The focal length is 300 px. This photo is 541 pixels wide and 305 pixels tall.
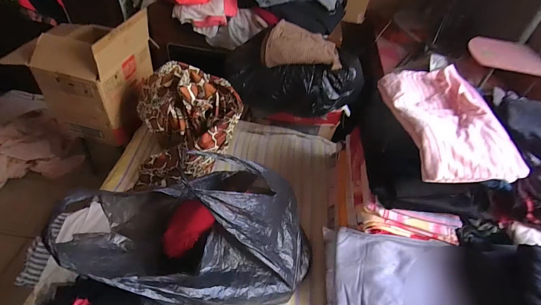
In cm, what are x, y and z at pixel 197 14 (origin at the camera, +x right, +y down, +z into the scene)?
(-32.2, -60.5, 129.9)

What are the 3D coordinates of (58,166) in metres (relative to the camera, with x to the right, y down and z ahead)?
(-1.108, 0.075, 1.542)

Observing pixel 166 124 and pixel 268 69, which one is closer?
pixel 166 124

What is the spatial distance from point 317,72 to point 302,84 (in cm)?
8.0

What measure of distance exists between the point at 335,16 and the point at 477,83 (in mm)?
607

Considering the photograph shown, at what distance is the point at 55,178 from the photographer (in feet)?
5.009

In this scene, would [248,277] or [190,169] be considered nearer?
[248,277]

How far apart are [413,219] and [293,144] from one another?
55.1 centimetres

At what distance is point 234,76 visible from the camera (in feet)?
3.644

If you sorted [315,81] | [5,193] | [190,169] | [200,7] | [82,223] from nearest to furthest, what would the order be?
[82,223] < [190,169] < [315,81] < [200,7] < [5,193]

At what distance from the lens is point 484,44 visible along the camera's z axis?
1048mm

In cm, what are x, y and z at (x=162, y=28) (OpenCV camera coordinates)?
(-52.7, -60.4, 143.7)

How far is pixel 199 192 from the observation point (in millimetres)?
573

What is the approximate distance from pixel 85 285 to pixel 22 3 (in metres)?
1.448

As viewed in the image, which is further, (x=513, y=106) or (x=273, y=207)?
(x=513, y=106)

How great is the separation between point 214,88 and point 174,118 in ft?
0.528

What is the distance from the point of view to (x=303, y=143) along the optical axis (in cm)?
119.6

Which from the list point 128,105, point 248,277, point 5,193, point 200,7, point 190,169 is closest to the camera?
point 248,277

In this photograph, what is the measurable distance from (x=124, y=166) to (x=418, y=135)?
936 mm

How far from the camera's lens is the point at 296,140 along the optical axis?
120.4 centimetres

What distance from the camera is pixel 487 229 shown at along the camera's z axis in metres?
0.758

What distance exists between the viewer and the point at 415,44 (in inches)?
51.65

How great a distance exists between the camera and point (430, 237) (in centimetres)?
76.6
